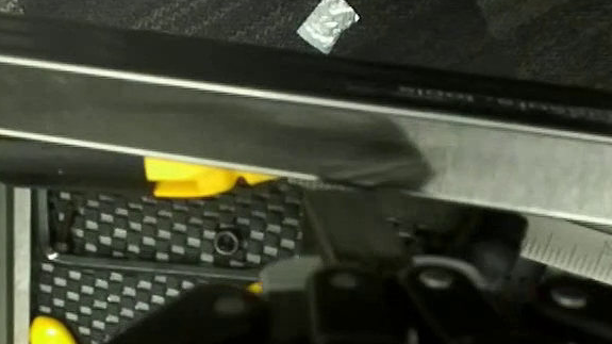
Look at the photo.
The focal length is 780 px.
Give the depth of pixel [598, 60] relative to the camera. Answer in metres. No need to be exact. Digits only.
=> 0.91
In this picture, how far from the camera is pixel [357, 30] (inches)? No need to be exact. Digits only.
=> 37
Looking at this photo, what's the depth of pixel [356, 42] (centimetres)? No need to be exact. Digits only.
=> 94
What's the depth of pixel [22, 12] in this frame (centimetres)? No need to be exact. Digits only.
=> 99
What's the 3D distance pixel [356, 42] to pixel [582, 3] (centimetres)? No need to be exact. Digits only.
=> 25
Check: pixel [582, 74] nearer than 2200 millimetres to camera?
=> yes
